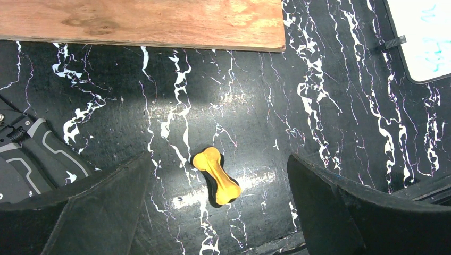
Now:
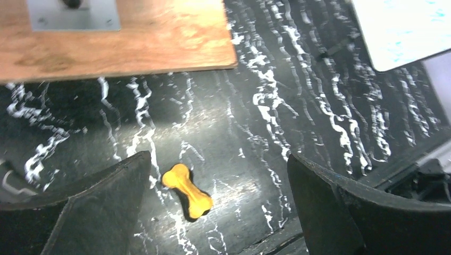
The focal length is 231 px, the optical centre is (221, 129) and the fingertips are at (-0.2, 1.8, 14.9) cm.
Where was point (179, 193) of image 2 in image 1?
[207, 177]
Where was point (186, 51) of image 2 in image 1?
[233, 28]
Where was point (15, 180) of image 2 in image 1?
[53, 140]
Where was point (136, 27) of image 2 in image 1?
out of view
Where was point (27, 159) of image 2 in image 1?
[65, 121]
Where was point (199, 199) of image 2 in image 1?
[227, 186]
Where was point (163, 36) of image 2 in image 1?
[211, 9]
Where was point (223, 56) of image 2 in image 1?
[271, 37]
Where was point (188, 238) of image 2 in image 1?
[210, 222]
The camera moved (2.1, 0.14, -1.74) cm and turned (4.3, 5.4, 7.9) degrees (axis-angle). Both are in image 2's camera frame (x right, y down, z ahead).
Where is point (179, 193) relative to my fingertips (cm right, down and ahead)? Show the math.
Same point in image 1: (207, 177)
Lens distortion: small
With the camera's turn undone = (207, 177) rotated by (-4.3, -5.4, -7.9) degrees = (193, 199)
Parallax in x = 193 - 179 = 14 px
Pixels from centre = 193 - 221 = -28 px
Depth = (focal length * move right - pixels from centre * move ahead) / parallax = (231 * 2.1 - (-28) * (-1.74)) / 14 = (485.1 - 48.72) / 14 = 436.38 / 14 = 31.2 cm
Right of the camera = (x - centre x) * depth / focal length = (179 - 221) * 31.2 / 231 = -5.7 cm
Down from the camera = (y - centre y) * depth / focal length = (193 - 129) * 31.2 / 231 = 8.6 cm
Offset = (right, down, depth) - fingertips = (-5.7, 8.6, 31.2) - (-0.2, 1.8, 14.9) = (-5.5, 6.8, 16.3) cm
Between the fingers? no
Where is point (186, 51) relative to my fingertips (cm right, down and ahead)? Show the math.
Same point in image 1: (233, 28)
Lens distortion: small
With the camera's turn undone = (233, 28) rotated by (-4.3, -5.4, -7.9) degrees = (199, 49)
Parallax in x = 199 - 186 = 13 px
Pixels from centre = 199 - 221 = -22 px
Depth = (focal length * move right - pixels from centre * move ahead) / parallax = (231 * 2.1 - (-22) * (-1.74)) / 13 = (485.1 - 38.28) / 13 = 446.82 / 13 = 34.4 cm
Right of the camera = (x - centre x) * depth / focal length = (186 - 221) * 34.4 / 231 = -5.2 cm
Down from the camera = (y - centre y) * depth / focal length = (51 - 129) * 34.4 / 231 = -11.6 cm
Offset = (right, down, depth) - fingertips = (-5.2, -11.6, 34.4) - (-0.2, 1.8, 14.9) = (-5.0, -13.4, 19.5) cm
Between the fingers? no
